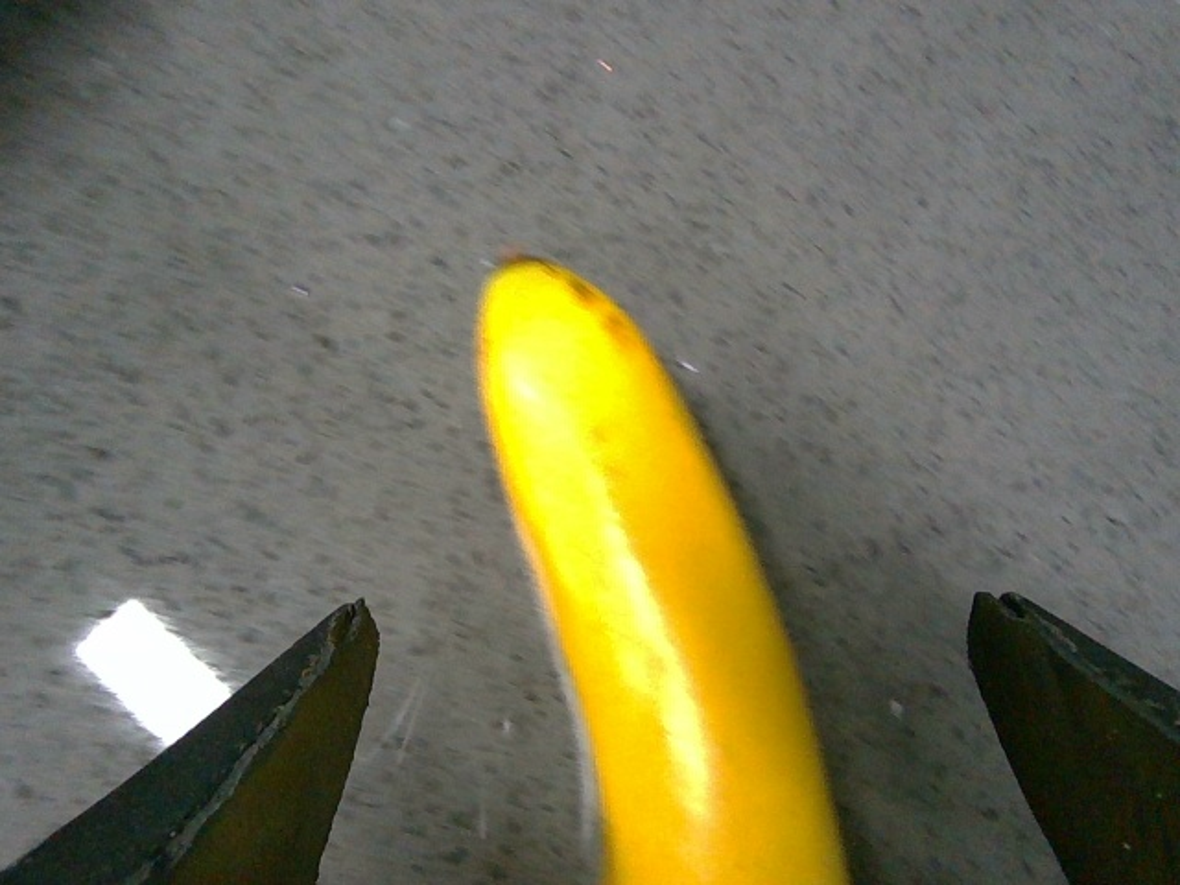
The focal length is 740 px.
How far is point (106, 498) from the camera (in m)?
0.15
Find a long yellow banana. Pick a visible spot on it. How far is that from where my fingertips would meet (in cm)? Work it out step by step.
Where the fingertips would meet: at (648, 616), depth ≈ 10.0 cm
Long yellow banana: at (629, 524), depth ≈ 11.8 cm
Ahead = object depth - fingertip depth = 11.8 - 10.0 = 1.8 cm
Right of the fingertips ≈ -0.2 cm
Down from the fingertips ≈ -1.1 cm
Straight-line distance = √(ahead² + right² + down²) = √(1.8² + (-0.2)² + (-1.1)²) = 2.1 cm
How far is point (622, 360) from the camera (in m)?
0.13
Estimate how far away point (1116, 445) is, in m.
0.17
